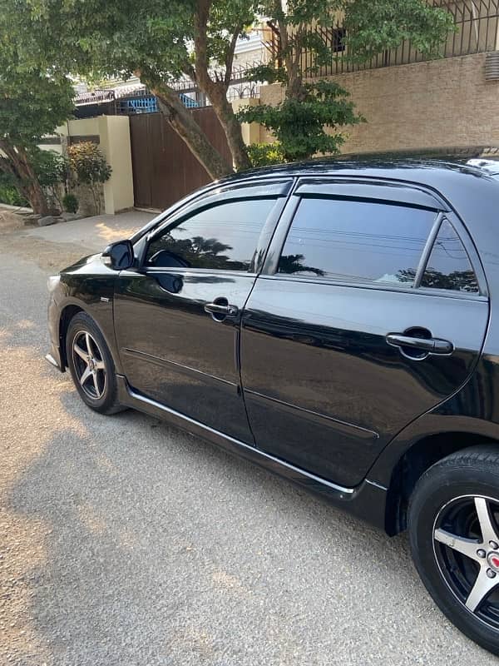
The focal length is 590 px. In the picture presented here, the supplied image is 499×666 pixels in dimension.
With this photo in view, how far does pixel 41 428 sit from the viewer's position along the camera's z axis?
414 cm

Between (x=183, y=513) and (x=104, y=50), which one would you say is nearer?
(x=183, y=513)

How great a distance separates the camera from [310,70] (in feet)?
34.8

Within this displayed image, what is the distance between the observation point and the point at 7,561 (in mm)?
2836

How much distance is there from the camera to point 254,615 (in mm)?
2457

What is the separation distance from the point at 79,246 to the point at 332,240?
405 inches

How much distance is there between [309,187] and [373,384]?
1.02 m

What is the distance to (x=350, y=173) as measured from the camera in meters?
2.70

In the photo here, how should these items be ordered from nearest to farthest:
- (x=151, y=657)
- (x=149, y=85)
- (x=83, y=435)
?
(x=151, y=657) → (x=83, y=435) → (x=149, y=85)

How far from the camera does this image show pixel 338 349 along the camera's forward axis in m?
2.50

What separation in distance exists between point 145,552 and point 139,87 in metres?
21.8

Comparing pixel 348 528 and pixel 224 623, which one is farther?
pixel 348 528

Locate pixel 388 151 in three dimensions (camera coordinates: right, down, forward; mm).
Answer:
(703, -913, 3000)

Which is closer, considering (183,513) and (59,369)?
(183,513)

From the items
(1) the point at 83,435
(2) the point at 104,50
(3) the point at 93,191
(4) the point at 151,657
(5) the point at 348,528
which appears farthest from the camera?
(3) the point at 93,191

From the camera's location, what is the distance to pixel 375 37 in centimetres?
727

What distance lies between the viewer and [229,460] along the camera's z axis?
3650mm

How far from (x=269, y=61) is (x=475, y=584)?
10.4 meters

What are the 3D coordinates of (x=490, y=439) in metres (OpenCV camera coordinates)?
(0.87, 0.39, 2.14)

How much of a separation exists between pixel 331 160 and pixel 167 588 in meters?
2.17

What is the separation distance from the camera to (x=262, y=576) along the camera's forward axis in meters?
2.68

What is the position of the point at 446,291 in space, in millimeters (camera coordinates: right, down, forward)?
(740, -155, 2234)

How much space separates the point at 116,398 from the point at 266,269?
170 cm
